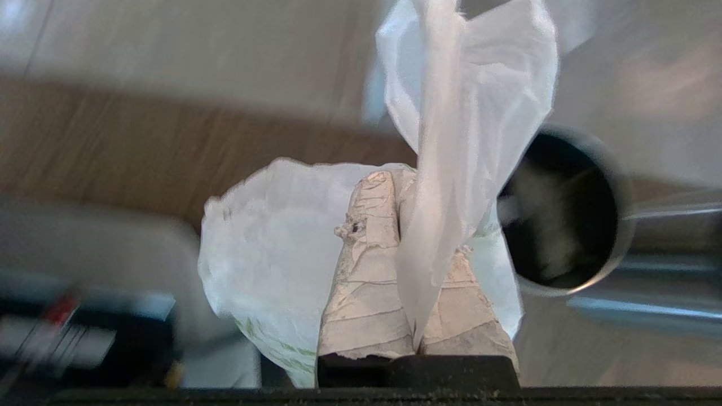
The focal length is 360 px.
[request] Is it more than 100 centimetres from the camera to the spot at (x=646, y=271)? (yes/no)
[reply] No
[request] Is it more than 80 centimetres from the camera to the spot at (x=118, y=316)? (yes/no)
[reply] No
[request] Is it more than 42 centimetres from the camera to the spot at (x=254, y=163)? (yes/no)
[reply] Yes
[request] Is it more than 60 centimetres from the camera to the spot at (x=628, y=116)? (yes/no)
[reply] Yes
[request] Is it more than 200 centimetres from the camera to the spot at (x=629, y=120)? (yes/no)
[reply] No
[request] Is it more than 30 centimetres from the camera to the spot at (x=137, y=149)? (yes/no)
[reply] Yes
